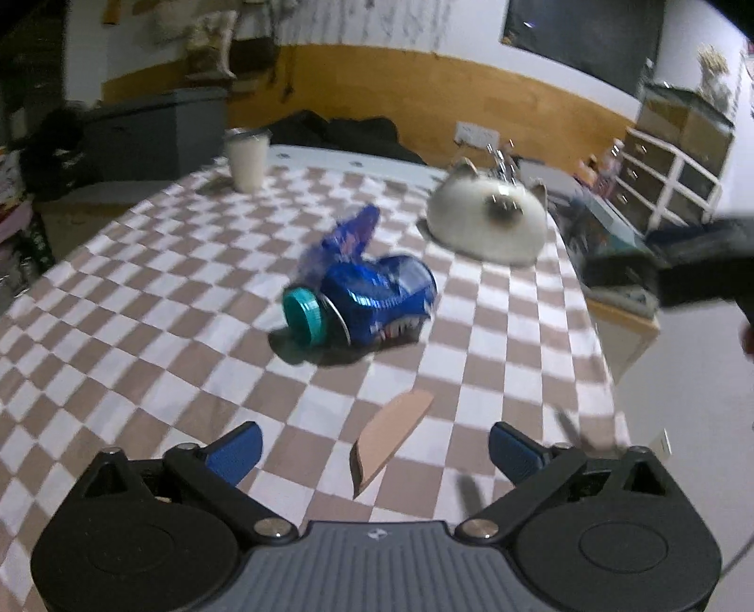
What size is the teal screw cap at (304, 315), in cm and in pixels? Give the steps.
True size ≈ 5.0 cm
Edges: (295, 287), (314, 346)
Apparent size = √((314 − 295)² + (346 − 287)²) = 62 px
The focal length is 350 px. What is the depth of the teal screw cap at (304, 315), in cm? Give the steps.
Distance = focal length × true size ÷ apparent size = 350 × 5.0 ÷ 62 = 28.2 cm
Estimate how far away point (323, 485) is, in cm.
21.2
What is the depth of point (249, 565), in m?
0.048
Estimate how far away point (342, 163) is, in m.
0.719
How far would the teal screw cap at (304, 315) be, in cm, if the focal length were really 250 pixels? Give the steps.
Distance = focal length × true size ÷ apparent size = 250 × 5.0 ÷ 62 = 20.2 cm
